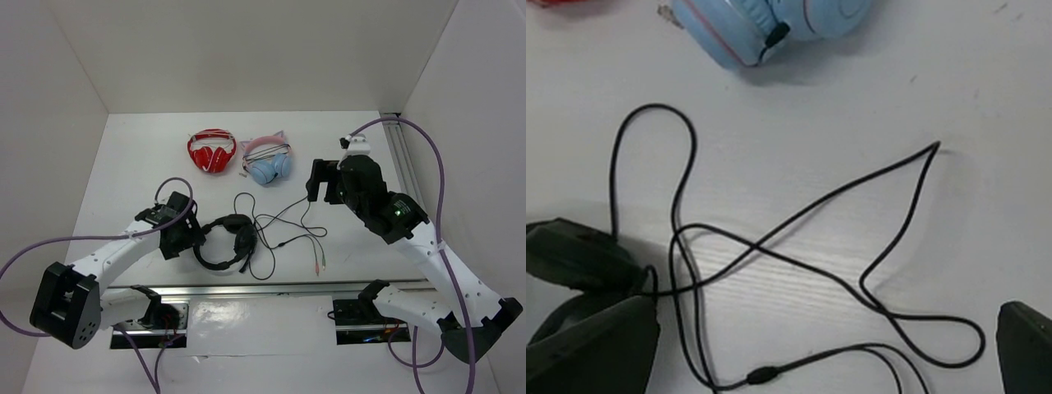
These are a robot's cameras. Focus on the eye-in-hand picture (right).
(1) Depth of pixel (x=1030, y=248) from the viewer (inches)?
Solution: 15.2 inches
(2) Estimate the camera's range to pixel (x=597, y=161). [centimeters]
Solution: 49.3 centimeters
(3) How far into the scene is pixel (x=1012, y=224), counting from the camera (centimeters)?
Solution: 39.2 centimeters
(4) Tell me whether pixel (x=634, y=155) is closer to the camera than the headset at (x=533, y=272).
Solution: no
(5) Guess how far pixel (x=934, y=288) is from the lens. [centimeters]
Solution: 39.8 centimeters
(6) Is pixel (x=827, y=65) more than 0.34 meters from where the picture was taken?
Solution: yes
